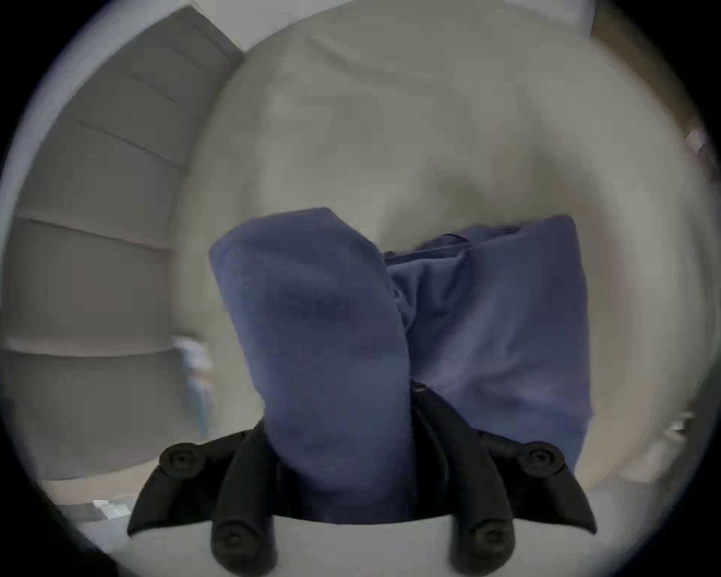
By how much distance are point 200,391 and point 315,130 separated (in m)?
0.37

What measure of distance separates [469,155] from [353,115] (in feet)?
0.41

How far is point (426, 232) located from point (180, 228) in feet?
1.25

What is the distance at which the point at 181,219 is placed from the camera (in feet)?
0.89

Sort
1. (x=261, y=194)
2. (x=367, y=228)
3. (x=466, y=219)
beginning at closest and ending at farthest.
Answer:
(x=466, y=219)
(x=367, y=228)
(x=261, y=194)

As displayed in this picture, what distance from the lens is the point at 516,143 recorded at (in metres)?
0.12

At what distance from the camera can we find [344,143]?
0.17m

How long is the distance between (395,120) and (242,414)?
36.1 centimetres

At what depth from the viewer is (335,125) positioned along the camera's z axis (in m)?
0.18

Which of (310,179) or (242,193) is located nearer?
(310,179)

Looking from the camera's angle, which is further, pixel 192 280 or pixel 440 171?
pixel 192 280

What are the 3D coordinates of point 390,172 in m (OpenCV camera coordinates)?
(0.024, -0.096, 0.157)

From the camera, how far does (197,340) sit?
232 mm

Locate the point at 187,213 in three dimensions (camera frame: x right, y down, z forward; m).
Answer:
(-0.302, -0.132, 0.276)

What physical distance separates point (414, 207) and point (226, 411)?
0.32 m

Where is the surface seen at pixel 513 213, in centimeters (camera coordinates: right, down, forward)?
(11.2, -5.6, 12.4)

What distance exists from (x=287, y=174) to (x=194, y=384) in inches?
12.17

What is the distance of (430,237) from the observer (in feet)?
0.47

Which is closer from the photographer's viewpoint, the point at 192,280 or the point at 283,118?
the point at 283,118

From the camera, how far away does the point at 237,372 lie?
207 mm

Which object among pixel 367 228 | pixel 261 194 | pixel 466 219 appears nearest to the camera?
pixel 466 219

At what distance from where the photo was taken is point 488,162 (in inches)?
5.17

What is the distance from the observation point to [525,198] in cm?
12.1
